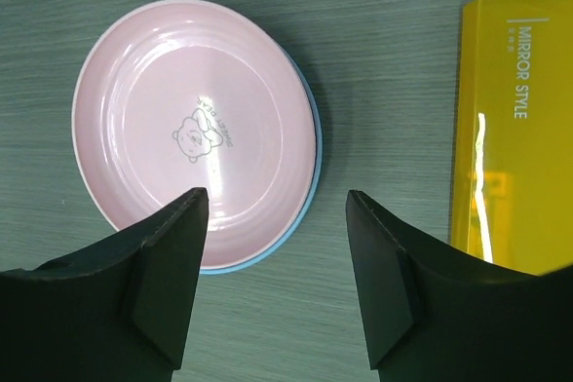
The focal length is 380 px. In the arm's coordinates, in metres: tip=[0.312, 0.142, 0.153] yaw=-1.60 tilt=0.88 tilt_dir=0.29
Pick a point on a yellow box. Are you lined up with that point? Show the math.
Yellow box: pixel (521, 205)
Where the gripper would land, going straight down: (344, 167)
Gap right in the picture ≈ 0.111 m
Gap up in the picture ≈ -0.017 m
Picture right, in the arm's axes = (cos(yaw), sin(yaw)) = (cos(-1.60), sin(-1.60)) = (-0.029, -1.000)
Picture up, in the arm's axes = (-sin(yaw), cos(yaw)) = (1.000, -0.029)
Move = gap right * picture right + gap up * picture up = 0.111 * (-0.029, -1.000) + (-0.017) * (1.000, -0.029) = (-0.020, -0.111) m
New position = tip + move = (0.312, 0.142) + (-0.020, -0.111) = (0.292, 0.031) m
Length of the move = sqrt((-0.020)^2 + (-0.111)^2) = 0.113 m
Lined up (within 0.02 m)? 0.113 >= 0.02, so no
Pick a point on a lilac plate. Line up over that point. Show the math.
Lilac plate: pixel (190, 98)
Where the gripper would land, going straight down: (344, 167)
Gap right in the picture ≈ -0.113 m
Gap up in the picture ≈ 0.050 m
Picture right, in the arm's axes = (cos(yaw), sin(yaw)) = (cos(-1.60), sin(-1.60)) = (-0.029, -1.000)
Picture up, in the arm's axes = (-sin(yaw), cos(yaw)) = (1.000, -0.029)
Move = gap right * picture right + gap up * picture up = -0.113 * (-0.029, -1.000) + 0.050 * (1.000, -0.029) = (0.053, 0.112) m
New position = tip + move = (0.312, 0.142) + (0.053, 0.112) = (0.365, 0.254) m
Length of the move = sqrt(0.053^2 + 0.112^2) = 0.124 m
Lined up to begin with (within 0.02 m)? 0.124 >= 0.02, so no
